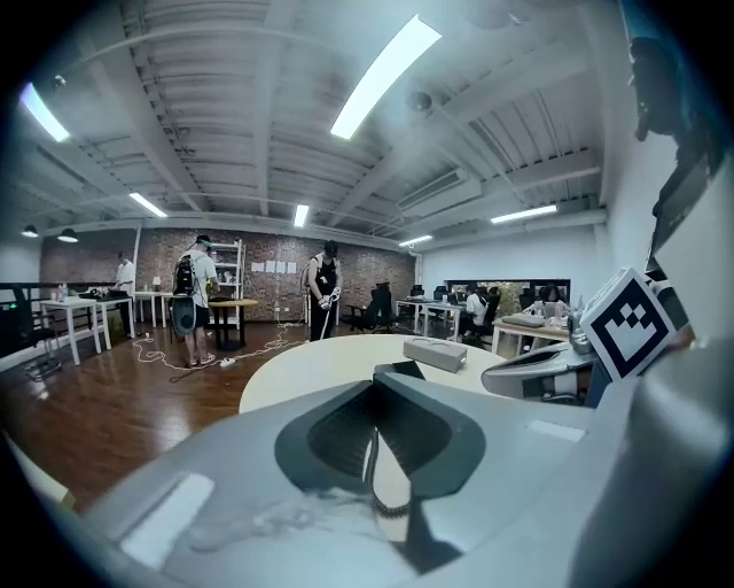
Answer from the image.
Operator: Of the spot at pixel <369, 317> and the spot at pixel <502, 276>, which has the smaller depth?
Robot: the spot at pixel <369, 317>
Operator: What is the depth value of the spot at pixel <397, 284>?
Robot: around 6.06 m
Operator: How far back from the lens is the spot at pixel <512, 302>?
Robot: around 3.79 m
